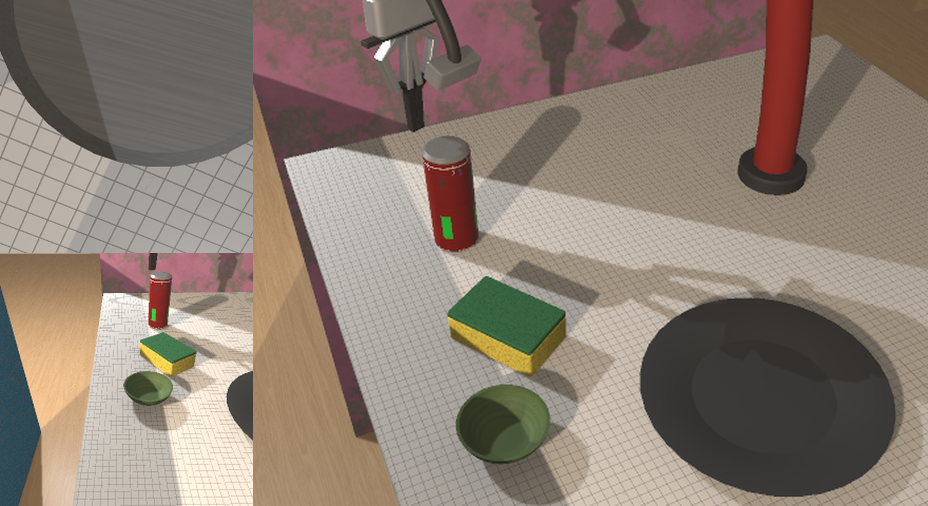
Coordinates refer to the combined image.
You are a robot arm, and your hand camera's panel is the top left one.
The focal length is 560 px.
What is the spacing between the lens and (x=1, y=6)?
84 mm

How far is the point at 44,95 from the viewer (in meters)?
0.09

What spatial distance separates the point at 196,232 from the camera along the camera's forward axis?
245mm

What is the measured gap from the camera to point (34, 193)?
23.7cm
